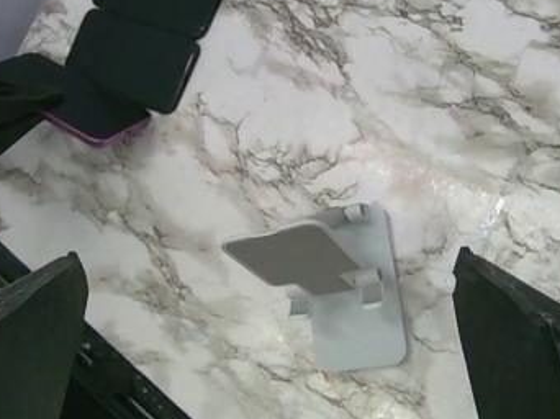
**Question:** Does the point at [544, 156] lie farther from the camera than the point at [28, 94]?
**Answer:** Nope

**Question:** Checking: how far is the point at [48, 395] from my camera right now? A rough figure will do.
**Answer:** Approximately 0.13 m

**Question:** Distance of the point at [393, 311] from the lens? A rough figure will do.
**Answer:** Approximately 0.43 m

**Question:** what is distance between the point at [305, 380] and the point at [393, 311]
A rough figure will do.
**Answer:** Approximately 0.08 m

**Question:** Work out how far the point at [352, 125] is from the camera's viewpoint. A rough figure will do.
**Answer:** Approximately 0.48 m

